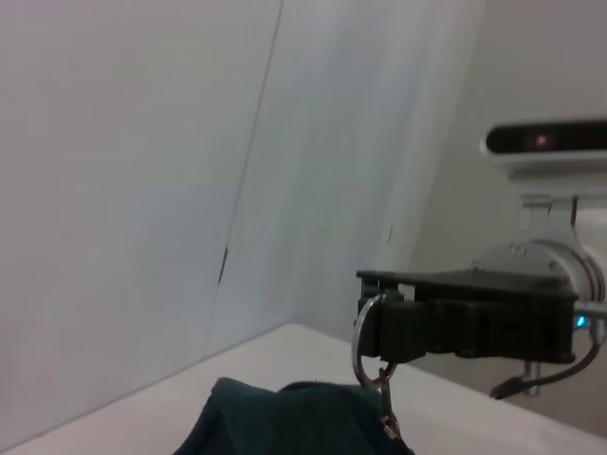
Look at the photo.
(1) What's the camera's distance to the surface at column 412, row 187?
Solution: 1.38 m
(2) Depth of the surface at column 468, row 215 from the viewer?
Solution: 1.59 m
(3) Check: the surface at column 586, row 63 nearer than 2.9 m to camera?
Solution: Yes
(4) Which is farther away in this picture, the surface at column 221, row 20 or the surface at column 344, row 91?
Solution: The surface at column 344, row 91
